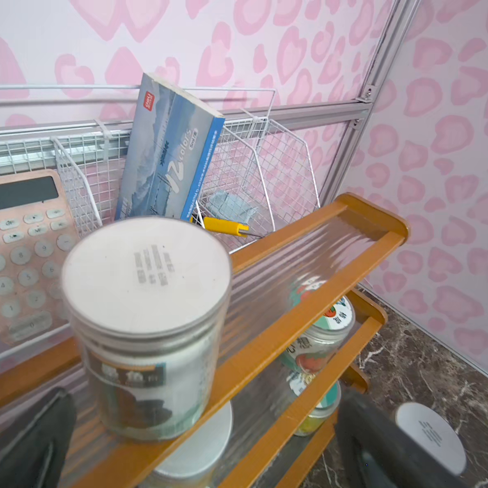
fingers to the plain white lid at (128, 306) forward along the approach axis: 3.0 cm
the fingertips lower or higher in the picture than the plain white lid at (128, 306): lower
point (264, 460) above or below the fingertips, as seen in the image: below
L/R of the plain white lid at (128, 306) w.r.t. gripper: left
